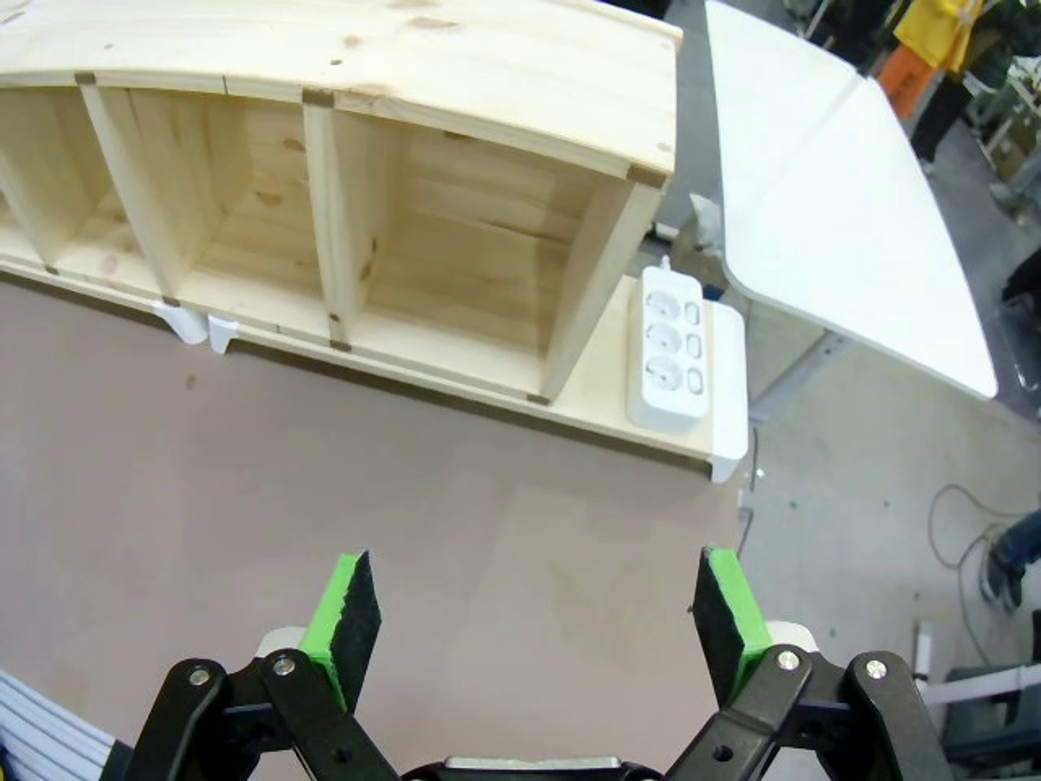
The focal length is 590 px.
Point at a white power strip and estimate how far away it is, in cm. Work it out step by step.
Position in the image: (667, 318)
Edge pixels: (630, 350), (705, 350)
Apparent size = 705 - 630 = 75 px
Actual size ≈ 7.6 cm
Depth = focal length · actual size / apparent size = 590 · 7.6 / 75 = 59.8 cm
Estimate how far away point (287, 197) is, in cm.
58.1
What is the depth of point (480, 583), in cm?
51.2
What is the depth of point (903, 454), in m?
1.853
